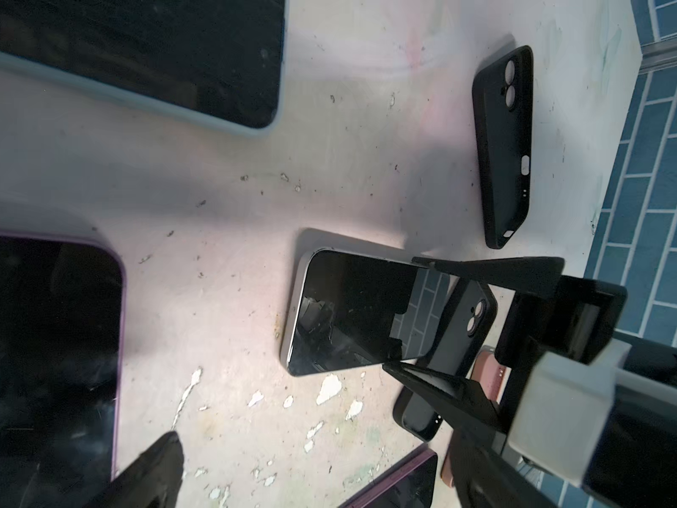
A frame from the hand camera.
[request] Panning which way, right or left, would be sensible if you want the black case at <501, 122> centred in the shot? Answer in JSON.
[reply] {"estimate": "right"}
[request] From the viewpoint of someone looking out from the camera, is the black case at <501, 122> on their left or right? Answer in JSON.
[reply] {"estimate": "right"}
